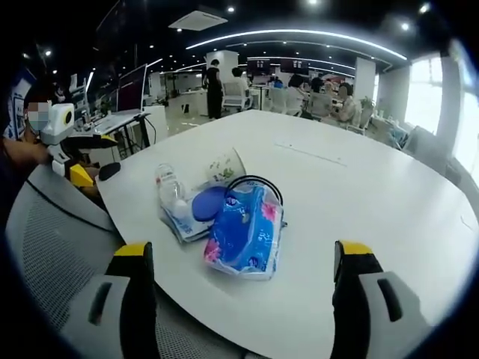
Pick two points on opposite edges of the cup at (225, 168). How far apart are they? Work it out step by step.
True size ≈ 7.9 cm
Endpoints: (208, 179), (240, 160)
Size in pixels = √((240 - 208)² + (179 - 160)²) = 37 px
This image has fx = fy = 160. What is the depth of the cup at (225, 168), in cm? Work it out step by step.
Depth = focal length · true size / size in pixels = 160 · 7.9 / 37 = 34.2 cm
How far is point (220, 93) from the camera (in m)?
3.162
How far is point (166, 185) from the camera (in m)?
0.293
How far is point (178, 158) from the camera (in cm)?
50.2
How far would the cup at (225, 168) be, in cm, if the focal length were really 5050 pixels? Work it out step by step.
Depth = focal length · true size / size in pixels = 5050 · 7.9 / 37 = 1078.2 cm
